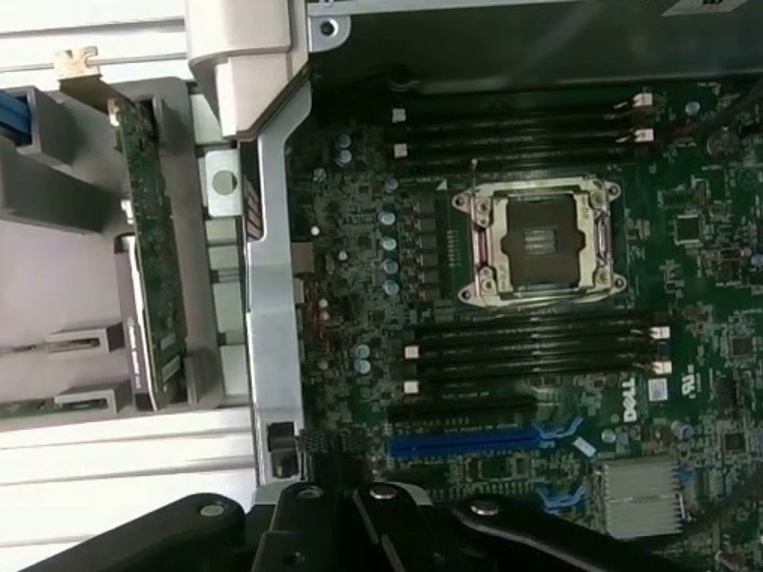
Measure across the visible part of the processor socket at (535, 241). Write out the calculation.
Physical size ≈ 8.5 cm
Edge pixels: (471, 246), (610, 237)
Apparent size = √((610 − 471)² + (246 − 237)²) = 139 px
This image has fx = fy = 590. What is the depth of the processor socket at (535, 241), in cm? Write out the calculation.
Distance = focal length × physical size ÷ apparent size = 590 × 8.5 ÷ 139 = 36.1 cm
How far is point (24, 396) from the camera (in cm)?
36.2
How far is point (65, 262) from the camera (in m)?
0.36
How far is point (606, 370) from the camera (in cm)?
35.4
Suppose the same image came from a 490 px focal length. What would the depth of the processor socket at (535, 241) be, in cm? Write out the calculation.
Distance = focal length × physical size ÷ apparent size = 490 × 8.5 ÷ 139 = 30.0 cm
